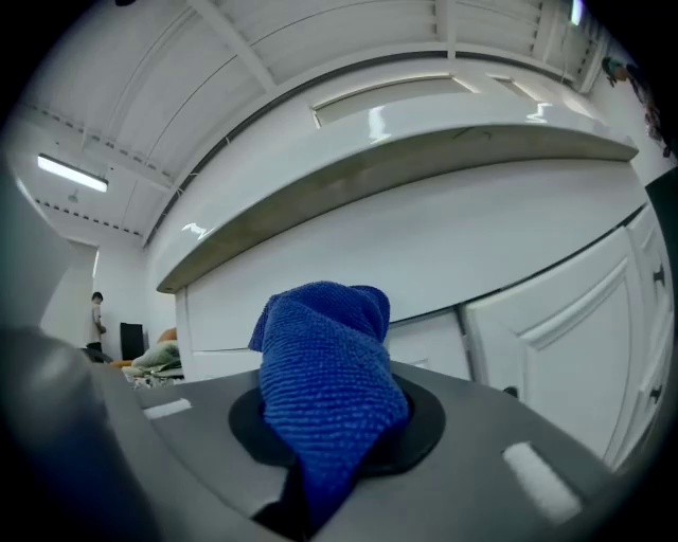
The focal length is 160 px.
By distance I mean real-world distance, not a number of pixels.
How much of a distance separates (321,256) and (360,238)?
3.1 cm

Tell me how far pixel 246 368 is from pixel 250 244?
0.115m

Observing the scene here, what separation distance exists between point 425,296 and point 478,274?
0.124 ft

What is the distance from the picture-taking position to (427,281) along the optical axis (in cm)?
9.1

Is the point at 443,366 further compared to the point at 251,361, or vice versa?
the point at 251,361

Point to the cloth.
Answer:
(328, 371)

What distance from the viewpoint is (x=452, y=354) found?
7.9cm

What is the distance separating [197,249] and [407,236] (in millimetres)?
175

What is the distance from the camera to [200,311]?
0.502 ft

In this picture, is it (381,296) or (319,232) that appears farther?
(319,232)

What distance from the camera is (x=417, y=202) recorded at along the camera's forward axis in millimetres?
99

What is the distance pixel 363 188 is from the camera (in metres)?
0.103

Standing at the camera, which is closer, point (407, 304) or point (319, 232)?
point (407, 304)

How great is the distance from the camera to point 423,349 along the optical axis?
0.086 meters

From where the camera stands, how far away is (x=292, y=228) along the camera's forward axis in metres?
0.126

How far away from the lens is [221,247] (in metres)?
0.125

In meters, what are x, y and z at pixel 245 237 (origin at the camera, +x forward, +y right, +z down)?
(0.122, -0.080, -0.031)

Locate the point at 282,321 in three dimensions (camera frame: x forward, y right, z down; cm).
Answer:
(6.1, -2.3, 1.9)
